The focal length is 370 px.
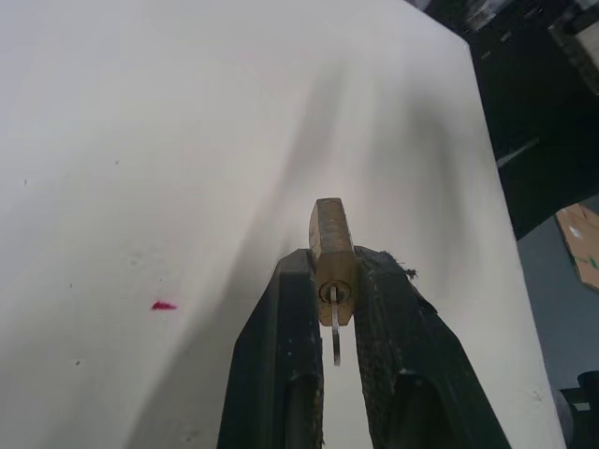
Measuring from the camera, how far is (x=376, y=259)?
8.6 cm

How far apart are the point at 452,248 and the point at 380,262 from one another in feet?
0.45

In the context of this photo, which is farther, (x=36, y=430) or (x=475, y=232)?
(x=475, y=232)

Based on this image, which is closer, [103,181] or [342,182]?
[103,181]

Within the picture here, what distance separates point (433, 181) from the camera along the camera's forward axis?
0.775ft

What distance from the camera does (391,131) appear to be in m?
0.25

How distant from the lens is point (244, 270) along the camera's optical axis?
136mm

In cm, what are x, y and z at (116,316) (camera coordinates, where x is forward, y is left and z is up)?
(10.8, 5.4, -2.7)

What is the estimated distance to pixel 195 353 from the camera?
111 millimetres

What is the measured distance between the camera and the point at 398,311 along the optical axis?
0.07 metres

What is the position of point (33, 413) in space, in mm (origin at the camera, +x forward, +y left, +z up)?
(88, 65, -46)

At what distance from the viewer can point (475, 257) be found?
208mm

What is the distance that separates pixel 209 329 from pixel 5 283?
0.06 meters

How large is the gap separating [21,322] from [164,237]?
47 mm

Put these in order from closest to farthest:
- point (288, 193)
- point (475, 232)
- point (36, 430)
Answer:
point (36, 430)
point (288, 193)
point (475, 232)

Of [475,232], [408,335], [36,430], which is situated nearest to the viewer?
[408,335]

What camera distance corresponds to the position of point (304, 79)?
235 mm

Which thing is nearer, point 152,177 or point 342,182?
point 152,177

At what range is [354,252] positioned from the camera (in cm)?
8.8

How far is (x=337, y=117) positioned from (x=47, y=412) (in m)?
0.20

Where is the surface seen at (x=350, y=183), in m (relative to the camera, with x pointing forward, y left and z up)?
(0.195, -0.027, 0.022)

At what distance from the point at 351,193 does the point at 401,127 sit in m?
0.10

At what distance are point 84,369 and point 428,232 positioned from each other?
16.8 centimetres
